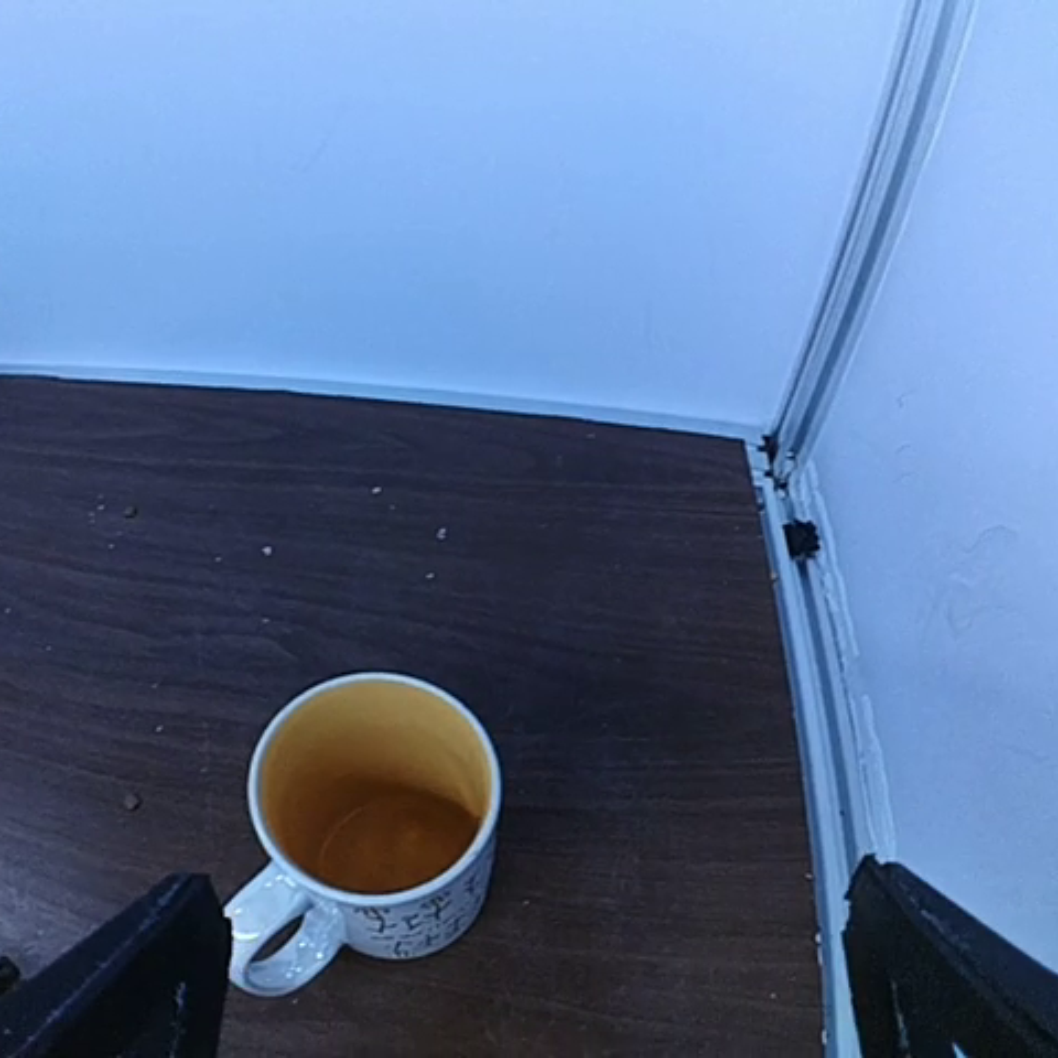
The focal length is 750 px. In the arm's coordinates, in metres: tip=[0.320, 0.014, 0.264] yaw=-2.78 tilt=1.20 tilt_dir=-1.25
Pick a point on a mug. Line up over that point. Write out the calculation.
Mug: pixel (375, 816)
Spot straight below the gripper: (484, 1055)
Error right in the picture ≈ -0.054 m
Error up in the picture ≈ 0.109 m
Picture right, in the arm's axes = (cos(yaw), sin(yaw)) = (cos(-2.78), sin(-2.78)) = (-0.935, -0.354)
Picture up, in the arm's axes = (-sin(yaw), cos(yaw)) = (0.354, -0.935)
Move = error right · picture right + error up · picture up = -0.054 · (-0.935, -0.354) + 0.109 · (0.354, -0.935) = (0.089, -0.083) m
New position = tip + move = (0.320, 0.014) + (0.089, -0.083) = (0.409, -0.069) m
Distance to move = √(0.089² + (-0.083)²) = 0.122 m
Already lined up (within 0.02 m)? 0.122 ≥ 0.02, so no
